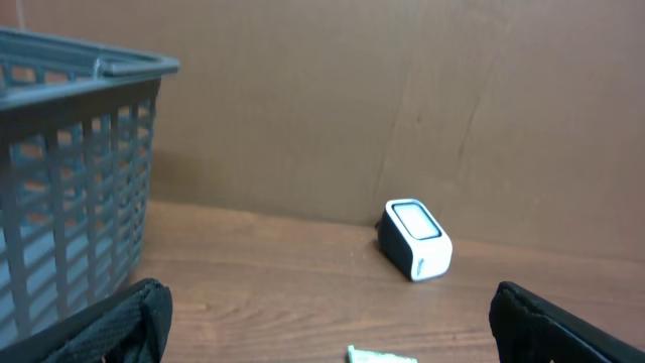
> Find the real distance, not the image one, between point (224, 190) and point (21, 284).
43.7 centimeters
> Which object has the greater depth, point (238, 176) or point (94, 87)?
point (238, 176)
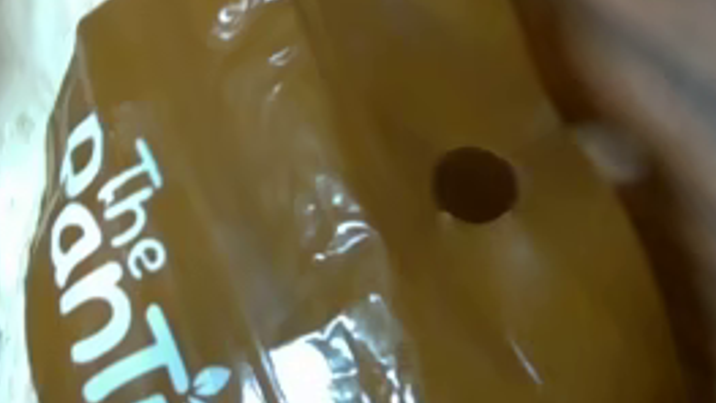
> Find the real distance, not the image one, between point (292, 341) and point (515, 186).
2.6 centimeters
